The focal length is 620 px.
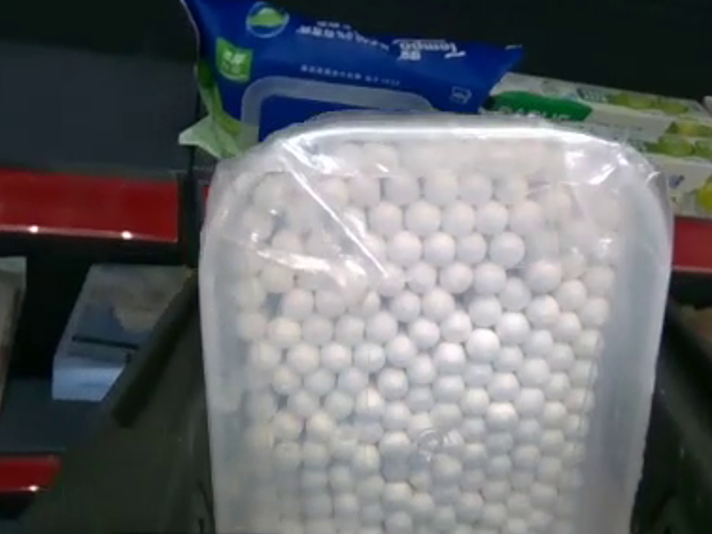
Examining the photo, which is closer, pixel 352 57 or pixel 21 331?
pixel 352 57

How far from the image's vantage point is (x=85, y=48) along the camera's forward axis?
491 millimetres

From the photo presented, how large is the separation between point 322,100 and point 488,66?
10.1 centimetres

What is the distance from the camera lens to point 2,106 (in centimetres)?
42.5

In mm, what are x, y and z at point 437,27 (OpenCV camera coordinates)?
(83, -247, 648)

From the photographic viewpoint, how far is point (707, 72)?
0.719 meters

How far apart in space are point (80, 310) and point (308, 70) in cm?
53.9

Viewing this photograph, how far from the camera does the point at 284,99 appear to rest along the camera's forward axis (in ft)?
1.204

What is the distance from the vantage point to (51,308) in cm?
80.1

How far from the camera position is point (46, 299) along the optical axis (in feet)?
2.654

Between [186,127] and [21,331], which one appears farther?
[21,331]

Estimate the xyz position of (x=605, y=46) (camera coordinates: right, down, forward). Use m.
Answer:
(0.279, -0.247, 0.702)

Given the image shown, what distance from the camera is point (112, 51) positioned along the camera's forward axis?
0.494m

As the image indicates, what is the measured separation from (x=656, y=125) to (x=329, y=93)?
282 mm

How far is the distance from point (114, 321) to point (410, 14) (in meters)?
0.497

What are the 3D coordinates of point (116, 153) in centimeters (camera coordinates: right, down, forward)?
(-15.9, -7.4, 41.5)

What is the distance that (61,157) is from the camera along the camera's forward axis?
0.402 metres

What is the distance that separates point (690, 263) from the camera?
1.645ft

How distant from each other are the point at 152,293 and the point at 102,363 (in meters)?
0.117

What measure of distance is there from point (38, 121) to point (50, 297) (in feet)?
1.480
